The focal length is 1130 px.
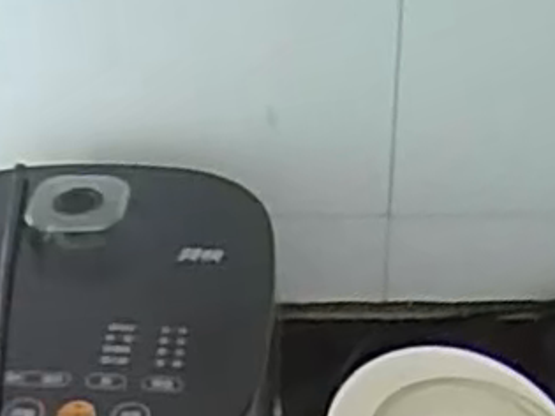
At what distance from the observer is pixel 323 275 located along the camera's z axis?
87.6 cm

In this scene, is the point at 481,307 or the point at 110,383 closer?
the point at 110,383

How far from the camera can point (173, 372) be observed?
60.6 cm

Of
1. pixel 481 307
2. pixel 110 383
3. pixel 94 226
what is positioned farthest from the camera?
pixel 481 307

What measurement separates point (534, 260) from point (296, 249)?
0.184 meters

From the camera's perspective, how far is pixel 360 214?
0.850 meters

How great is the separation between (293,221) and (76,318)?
203 millimetres

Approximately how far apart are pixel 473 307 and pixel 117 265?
323mm

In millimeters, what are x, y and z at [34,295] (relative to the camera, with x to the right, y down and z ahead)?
(-153, 55, 702)

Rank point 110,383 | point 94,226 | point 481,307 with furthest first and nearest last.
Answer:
1. point 481,307
2. point 94,226
3. point 110,383

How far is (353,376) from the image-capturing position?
2.237 feet

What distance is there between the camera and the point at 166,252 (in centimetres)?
68.7

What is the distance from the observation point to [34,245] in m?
0.683

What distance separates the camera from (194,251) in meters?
0.687

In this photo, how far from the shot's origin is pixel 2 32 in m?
1.034

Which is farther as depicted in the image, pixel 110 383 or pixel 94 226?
pixel 94 226

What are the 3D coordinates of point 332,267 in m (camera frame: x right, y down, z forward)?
(0.042, 0.046, 0.874)

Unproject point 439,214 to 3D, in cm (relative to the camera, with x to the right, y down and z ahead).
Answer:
(12.1, 0.5, 85.3)

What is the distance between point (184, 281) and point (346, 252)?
19.9 cm

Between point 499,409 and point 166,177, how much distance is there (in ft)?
0.877

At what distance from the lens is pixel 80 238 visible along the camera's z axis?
0.682 meters

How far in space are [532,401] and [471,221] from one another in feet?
0.684
